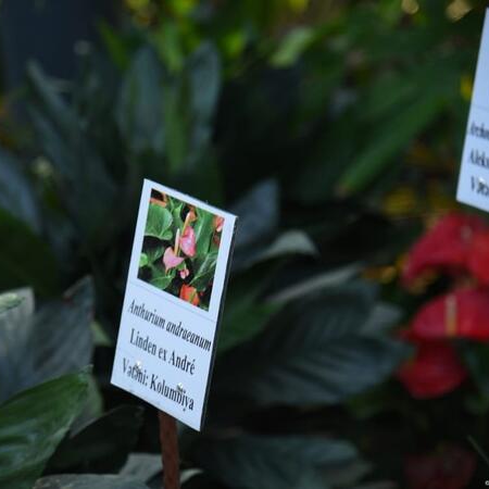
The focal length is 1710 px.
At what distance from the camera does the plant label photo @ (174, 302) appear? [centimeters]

Looks like 104.7 centimeters.

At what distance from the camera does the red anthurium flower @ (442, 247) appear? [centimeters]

Looks like 146.9 centimeters.

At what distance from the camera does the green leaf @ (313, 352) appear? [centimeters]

Looks like 142.3 centimeters.

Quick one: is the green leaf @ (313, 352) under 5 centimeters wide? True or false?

False

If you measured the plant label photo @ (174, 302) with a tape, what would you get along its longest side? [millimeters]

Around 132 millimeters, longest side.

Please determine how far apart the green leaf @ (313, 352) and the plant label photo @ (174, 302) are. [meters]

0.397 meters or so.

